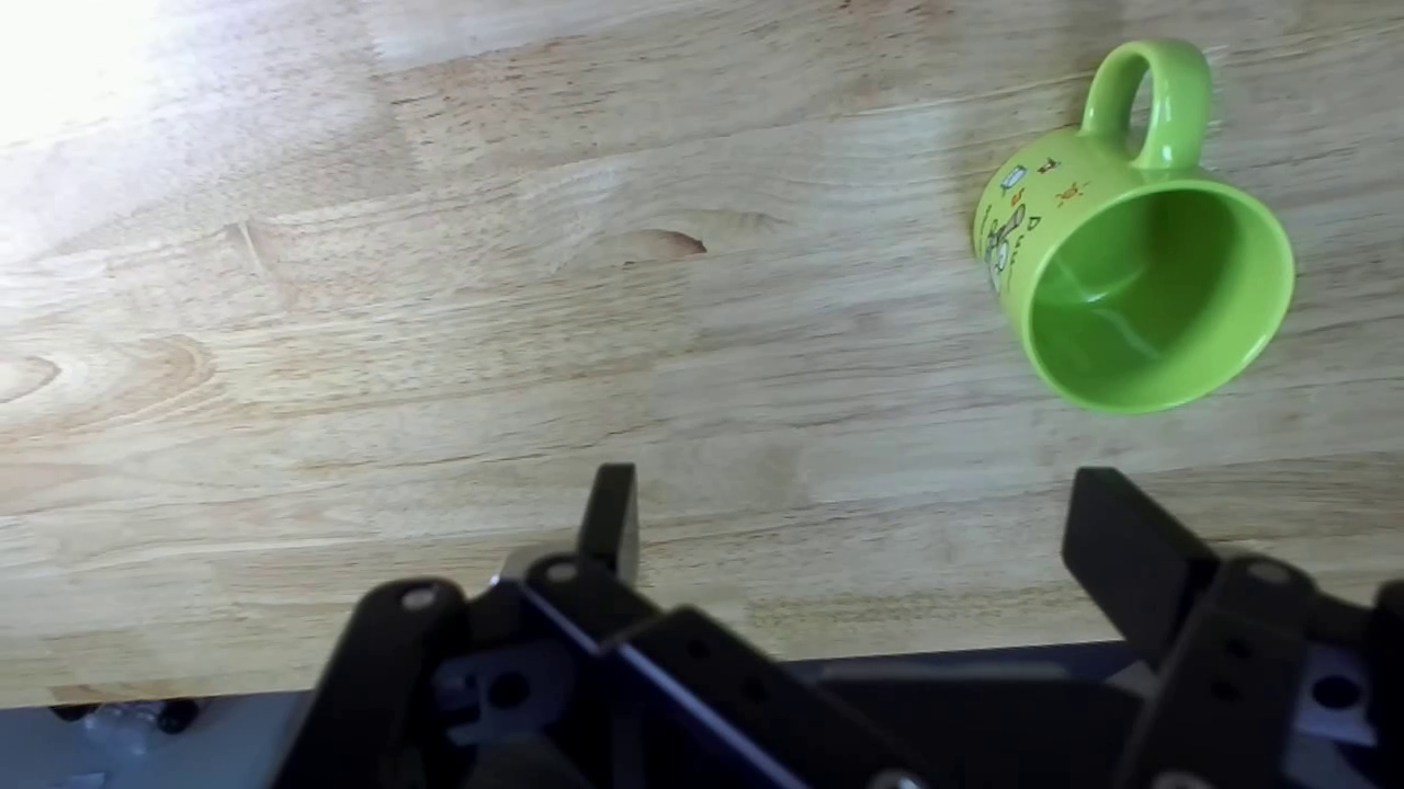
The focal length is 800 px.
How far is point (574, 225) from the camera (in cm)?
37.8
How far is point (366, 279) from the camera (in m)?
0.40
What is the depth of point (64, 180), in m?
0.39
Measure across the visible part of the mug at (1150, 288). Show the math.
True size ≈ 11.4 cm
Endpoints: (1076, 127), (1201, 396)
Size in pixels = √((1201 − 1076)² + (396 − 127)²) = 297 px
